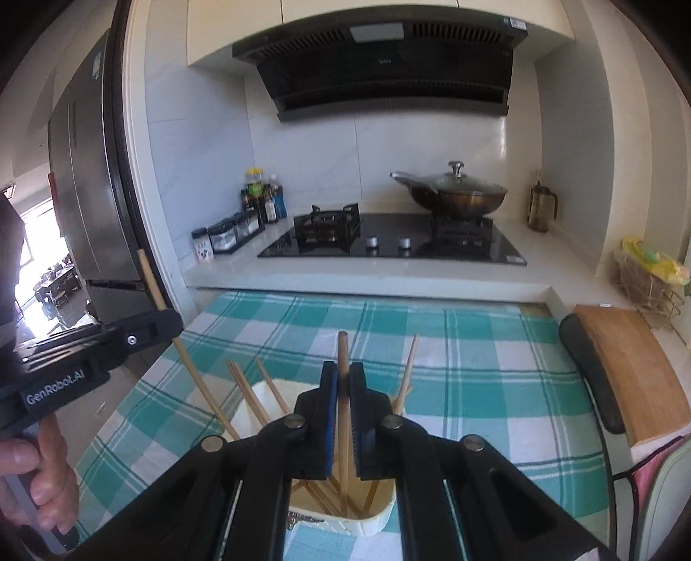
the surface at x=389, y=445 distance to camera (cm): 7
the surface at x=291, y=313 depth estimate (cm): 59
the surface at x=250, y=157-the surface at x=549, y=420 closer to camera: surface at x=549, y=420
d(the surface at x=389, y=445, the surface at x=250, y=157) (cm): 124
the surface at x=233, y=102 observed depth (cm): 82
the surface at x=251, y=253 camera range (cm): 79
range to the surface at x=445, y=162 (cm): 89
